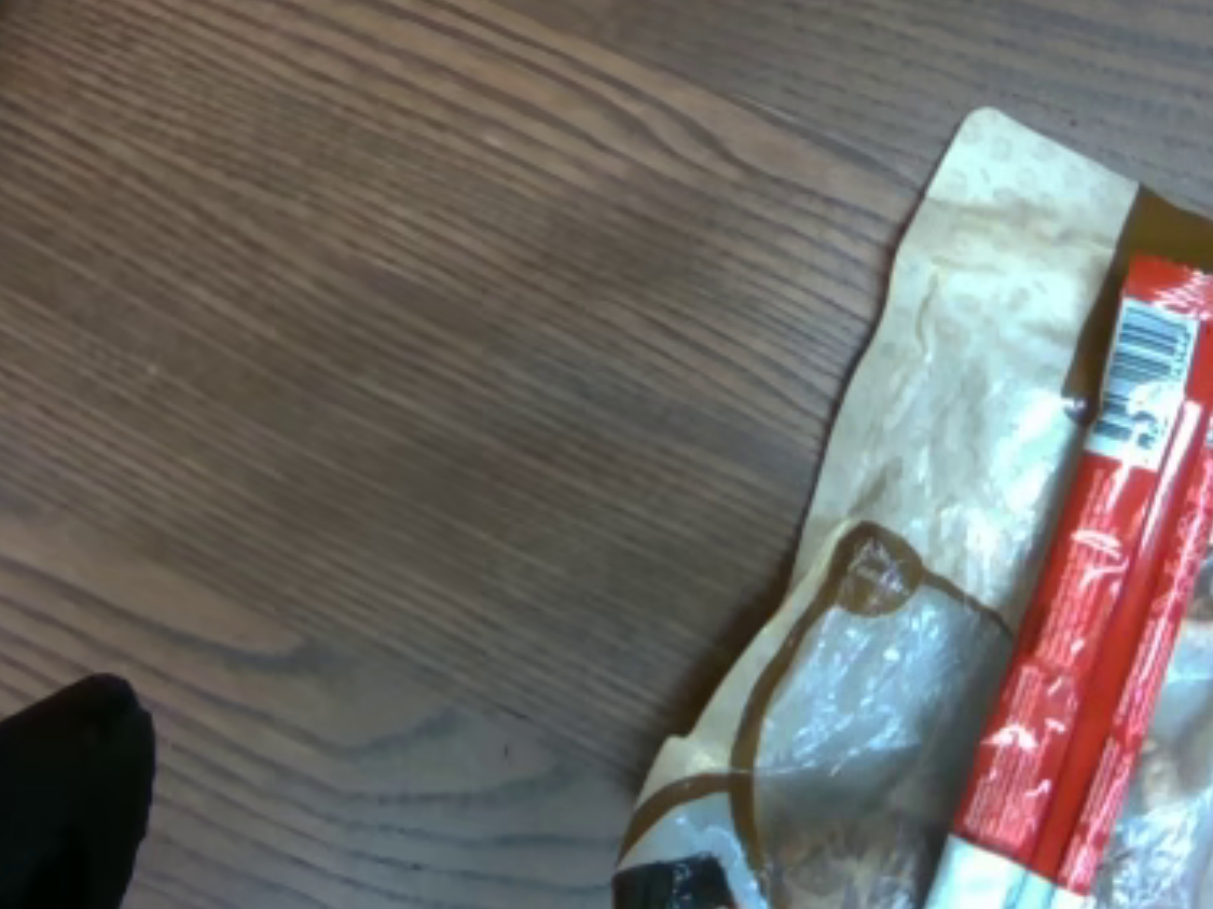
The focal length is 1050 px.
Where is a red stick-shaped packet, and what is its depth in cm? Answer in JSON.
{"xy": [1201, 331], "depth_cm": 21.2}
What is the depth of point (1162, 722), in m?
0.222
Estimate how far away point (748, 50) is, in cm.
25.5
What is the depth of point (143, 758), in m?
0.094
